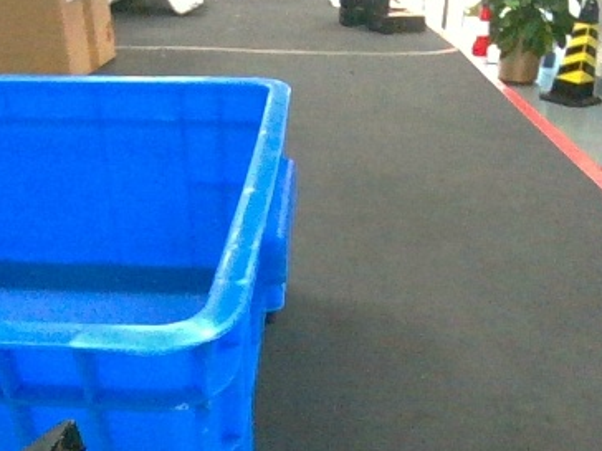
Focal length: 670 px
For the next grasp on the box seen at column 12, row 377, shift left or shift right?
left
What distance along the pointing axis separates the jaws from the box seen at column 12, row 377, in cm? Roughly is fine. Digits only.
10
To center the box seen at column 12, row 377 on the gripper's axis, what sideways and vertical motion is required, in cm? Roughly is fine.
left by 10 and down by 6
